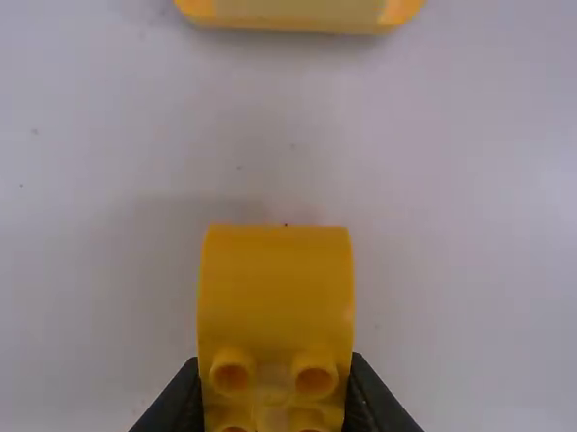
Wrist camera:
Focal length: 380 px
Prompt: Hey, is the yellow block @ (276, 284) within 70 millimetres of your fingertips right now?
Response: yes

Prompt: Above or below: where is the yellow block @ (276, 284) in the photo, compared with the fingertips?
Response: above

